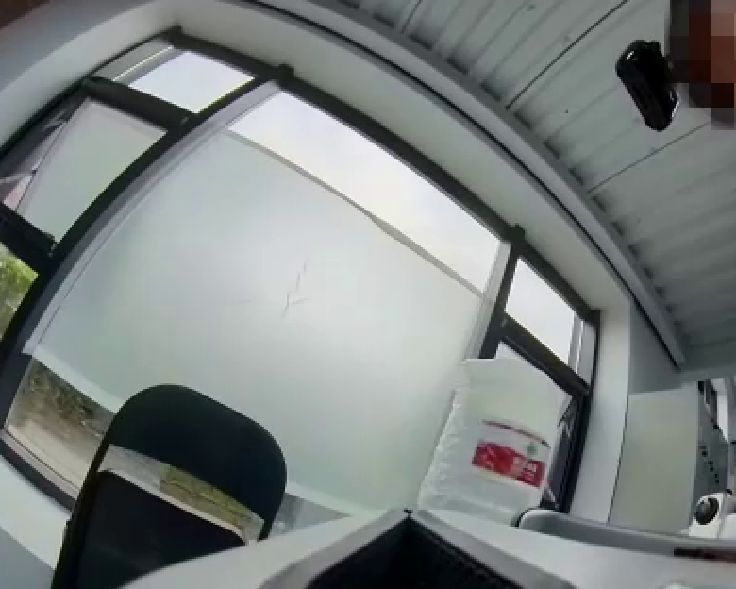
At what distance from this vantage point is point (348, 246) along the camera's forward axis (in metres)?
1.244

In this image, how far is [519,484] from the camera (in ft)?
1.301

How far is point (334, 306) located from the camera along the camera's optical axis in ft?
3.679

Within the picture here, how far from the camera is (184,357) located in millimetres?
880

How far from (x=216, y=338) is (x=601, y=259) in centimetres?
204.6

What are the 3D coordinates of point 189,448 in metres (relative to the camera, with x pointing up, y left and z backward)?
(-0.317, 0.411, -0.529)

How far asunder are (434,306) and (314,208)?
0.682 metres

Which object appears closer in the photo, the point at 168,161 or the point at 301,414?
the point at 301,414

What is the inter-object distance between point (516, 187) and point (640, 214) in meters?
0.859

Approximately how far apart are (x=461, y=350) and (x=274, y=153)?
4.089 feet

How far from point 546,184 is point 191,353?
72.24 inches

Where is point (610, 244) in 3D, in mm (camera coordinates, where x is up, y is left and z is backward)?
(387, -1436, -1413)

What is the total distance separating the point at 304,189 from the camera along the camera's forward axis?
1.282 m

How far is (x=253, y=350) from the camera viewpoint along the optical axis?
964 millimetres

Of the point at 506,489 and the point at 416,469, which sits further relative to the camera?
the point at 416,469

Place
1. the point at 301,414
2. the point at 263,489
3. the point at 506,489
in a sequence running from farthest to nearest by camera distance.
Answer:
the point at 301,414, the point at 263,489, the point at 506,489

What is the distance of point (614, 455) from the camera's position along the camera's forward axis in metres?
0.981

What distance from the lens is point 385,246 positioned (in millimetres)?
1309

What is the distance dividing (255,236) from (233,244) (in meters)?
0.091

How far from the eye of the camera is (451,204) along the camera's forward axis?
158.1cm

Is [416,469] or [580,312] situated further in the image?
[580,312]

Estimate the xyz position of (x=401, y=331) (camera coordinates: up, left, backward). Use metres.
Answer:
(-0.150, -0.136, -1.175)

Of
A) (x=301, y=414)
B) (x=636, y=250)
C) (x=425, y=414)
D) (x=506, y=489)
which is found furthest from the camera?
(x=636, y=250)
